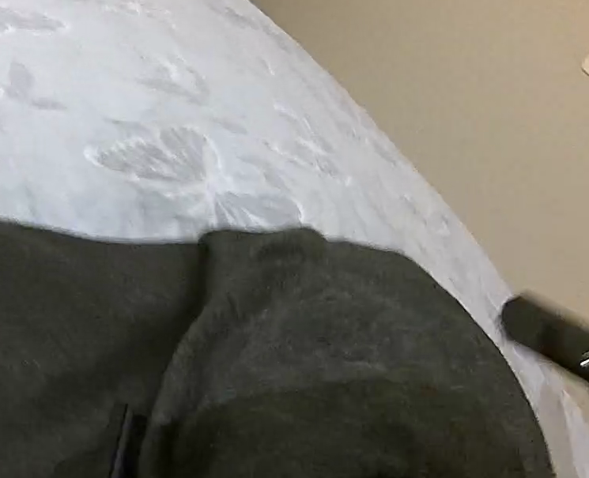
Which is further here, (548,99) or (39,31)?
(548,99)

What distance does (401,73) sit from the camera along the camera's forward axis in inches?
74.61

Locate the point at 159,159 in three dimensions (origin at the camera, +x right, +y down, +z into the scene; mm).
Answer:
(-78, -47, 277)

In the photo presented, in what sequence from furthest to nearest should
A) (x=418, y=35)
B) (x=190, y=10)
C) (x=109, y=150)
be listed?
(x=418, y=35)
(x=190, y=10)
(x=109, y=150)

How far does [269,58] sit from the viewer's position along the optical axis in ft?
2.06

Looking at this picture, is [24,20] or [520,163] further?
[520,163]

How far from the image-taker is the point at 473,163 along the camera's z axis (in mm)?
1664

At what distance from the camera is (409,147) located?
1.86 meters

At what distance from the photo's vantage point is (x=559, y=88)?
1.43 meters

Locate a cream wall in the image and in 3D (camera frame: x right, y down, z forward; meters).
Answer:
[541,3], at (0.930, -0.852, 1.453)

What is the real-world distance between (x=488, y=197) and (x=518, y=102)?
0.35 meters

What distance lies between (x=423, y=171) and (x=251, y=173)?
1.59m

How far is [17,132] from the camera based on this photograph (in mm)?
219

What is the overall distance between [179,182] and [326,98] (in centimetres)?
41.9

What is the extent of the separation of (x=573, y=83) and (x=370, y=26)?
0.94 m

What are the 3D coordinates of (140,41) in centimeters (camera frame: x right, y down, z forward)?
(-13.4, -18.8, 41.4)

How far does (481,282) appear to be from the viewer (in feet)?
1.66

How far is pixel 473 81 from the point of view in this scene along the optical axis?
1.67 meters
